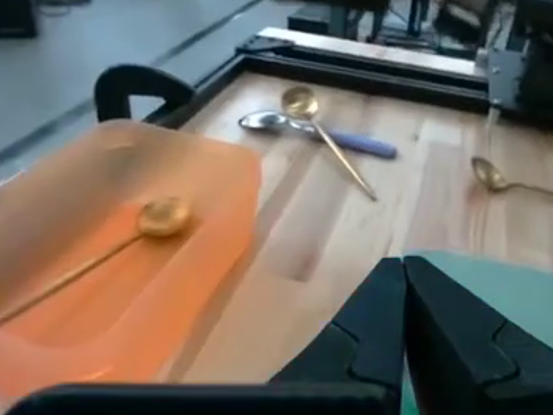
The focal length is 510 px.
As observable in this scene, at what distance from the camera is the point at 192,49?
3173mm

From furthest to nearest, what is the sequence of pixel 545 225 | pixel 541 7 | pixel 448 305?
pixel 541 7
pixel 545 225
pixel 448 305

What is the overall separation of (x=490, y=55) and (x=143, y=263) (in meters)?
0.526

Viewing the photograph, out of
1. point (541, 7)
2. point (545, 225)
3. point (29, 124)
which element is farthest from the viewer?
point (29, 124)

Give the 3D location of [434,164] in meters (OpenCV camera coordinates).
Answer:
(0.154, -0.042, 0.479)

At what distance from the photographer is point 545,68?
520 millimetres

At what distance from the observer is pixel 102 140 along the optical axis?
384mm

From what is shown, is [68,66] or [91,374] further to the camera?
[68,66]

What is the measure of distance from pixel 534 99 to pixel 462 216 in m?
0.231

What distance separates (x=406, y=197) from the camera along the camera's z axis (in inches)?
17.10

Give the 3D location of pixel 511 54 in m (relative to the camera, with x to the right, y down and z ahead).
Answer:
(0.319, -0.210, 0.648)

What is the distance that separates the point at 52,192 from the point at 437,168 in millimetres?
319

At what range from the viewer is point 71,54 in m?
3.088

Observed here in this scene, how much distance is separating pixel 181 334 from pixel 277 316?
58 millimetres

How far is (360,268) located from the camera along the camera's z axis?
0.362 meters

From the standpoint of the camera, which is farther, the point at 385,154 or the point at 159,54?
the point at 159,54

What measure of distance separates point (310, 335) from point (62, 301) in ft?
0.507

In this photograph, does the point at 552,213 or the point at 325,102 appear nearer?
the point at 552,213

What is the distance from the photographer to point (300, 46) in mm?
684

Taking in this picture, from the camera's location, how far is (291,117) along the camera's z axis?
53.8 centimetres

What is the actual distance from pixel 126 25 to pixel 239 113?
3.288 m

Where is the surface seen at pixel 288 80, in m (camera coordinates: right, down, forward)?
(0.016, -0.155, 0.628)

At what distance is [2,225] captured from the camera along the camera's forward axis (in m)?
0.327
